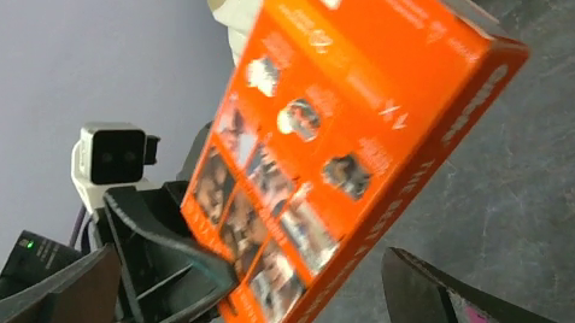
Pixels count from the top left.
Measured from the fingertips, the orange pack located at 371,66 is 7 centimetres away.
